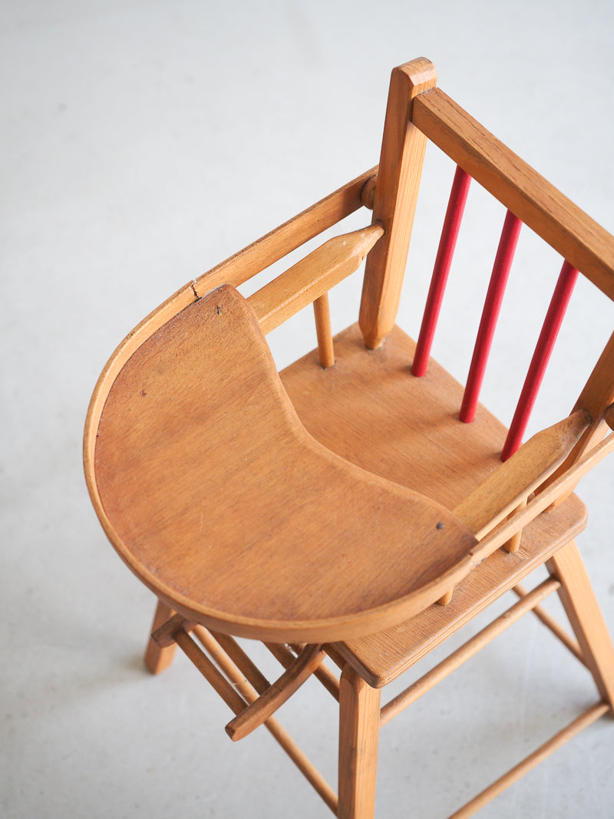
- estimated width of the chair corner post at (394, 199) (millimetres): 26
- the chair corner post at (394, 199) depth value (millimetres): 909
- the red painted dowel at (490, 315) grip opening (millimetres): 10
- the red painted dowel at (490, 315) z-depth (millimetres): 917
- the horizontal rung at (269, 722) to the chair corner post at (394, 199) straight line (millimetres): 400
